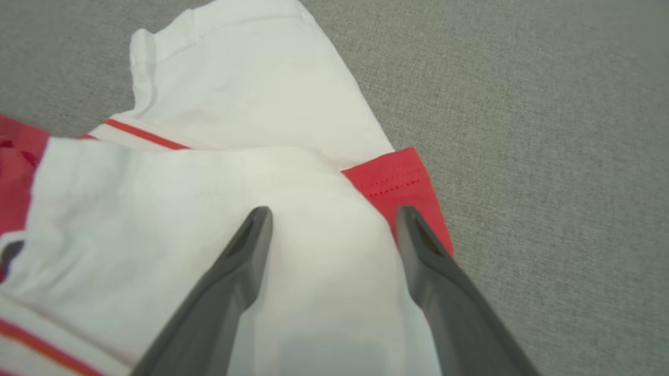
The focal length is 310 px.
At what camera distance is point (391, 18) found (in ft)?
0.674

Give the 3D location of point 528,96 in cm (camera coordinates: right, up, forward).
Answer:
(11.3, 5.3, 18.6)

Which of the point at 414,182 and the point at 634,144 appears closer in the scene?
the point at 414,182

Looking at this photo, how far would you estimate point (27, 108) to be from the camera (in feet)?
0.536

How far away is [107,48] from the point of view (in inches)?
7.16

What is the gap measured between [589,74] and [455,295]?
0.673 ft

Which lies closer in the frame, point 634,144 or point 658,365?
point 658,365

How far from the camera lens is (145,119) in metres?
0.149

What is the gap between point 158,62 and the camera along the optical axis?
0.519ft

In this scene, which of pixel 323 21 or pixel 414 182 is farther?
pixel 323 21

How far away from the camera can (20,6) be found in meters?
0.196

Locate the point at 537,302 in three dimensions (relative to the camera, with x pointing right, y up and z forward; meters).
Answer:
(0.090, -0.051, 0.140)

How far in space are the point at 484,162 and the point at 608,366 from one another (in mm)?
104

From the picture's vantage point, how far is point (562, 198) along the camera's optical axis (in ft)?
0.527

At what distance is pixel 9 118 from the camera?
148mm

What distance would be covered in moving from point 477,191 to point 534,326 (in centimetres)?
6.4

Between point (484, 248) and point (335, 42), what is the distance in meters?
0.143

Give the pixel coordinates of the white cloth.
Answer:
(201, 216)
